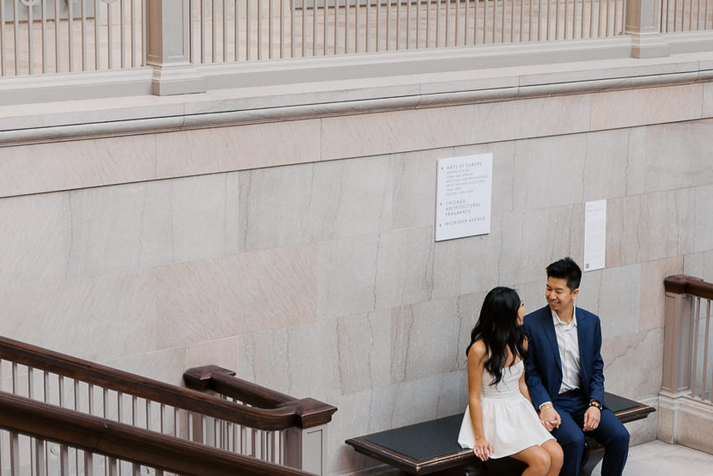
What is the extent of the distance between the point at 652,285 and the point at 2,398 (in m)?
7.54

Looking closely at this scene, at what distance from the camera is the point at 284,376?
31.9 feet

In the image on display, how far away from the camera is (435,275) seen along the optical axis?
10256mm

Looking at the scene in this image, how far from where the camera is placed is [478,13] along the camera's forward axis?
10625 millimetres

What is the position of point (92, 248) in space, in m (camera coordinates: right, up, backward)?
(-1.32, -0.06, -8.72)

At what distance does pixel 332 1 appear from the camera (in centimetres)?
987

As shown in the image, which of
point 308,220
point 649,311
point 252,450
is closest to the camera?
point 252,450

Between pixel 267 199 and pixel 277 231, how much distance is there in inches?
7.8

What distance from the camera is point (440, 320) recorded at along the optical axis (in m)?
10.3

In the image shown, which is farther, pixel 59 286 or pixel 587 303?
pixel 587 303

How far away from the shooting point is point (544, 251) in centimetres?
1078

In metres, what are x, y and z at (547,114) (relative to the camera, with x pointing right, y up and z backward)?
(1.19, 0.77, -10.52)

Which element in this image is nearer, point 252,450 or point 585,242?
point 252,450

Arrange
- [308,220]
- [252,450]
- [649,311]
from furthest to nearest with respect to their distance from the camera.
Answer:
[649,311], [308,220], [252,450]

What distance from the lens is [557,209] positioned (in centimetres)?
1079

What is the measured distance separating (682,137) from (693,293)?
1.08 meters

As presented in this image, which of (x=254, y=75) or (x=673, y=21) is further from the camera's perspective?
(x=673, y=21)

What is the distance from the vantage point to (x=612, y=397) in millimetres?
11003

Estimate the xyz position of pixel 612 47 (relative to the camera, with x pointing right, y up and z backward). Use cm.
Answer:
(166, 124, -1091)

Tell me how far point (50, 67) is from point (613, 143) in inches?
149

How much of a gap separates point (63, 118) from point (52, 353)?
1.56m

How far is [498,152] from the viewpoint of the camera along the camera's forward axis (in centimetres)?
1037

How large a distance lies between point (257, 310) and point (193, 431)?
1517mm
